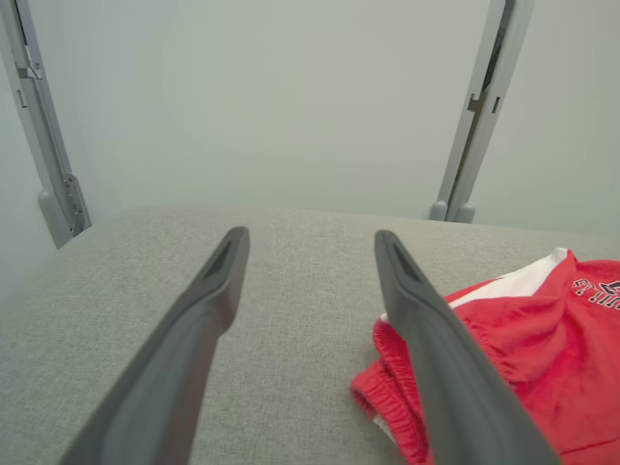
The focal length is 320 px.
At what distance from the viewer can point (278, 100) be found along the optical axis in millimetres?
705

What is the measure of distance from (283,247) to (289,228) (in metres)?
0.047

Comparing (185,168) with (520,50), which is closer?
(520,50)

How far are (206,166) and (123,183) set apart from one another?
244mm

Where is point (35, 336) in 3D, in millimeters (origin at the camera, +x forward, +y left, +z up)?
(243, 221, -84)

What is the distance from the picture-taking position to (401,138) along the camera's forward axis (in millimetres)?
738

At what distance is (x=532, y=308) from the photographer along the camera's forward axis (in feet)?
0.776

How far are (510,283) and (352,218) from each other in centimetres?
20.5

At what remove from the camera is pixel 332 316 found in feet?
0.885

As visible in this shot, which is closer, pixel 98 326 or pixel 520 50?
pixel 98 326

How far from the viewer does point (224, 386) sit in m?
0.214

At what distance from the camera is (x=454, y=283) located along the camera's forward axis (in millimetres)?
317

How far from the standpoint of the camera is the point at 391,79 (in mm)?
675

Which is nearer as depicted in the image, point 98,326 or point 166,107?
point 98,326

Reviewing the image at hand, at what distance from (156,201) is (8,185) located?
31.5 centimetres

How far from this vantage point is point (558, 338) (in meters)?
0.228

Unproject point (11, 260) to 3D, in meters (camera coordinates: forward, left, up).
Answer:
(0.620, 0.620, -0.059)

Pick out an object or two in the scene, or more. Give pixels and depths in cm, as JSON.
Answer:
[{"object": "shorts", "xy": [573, 349], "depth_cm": 22.9}]
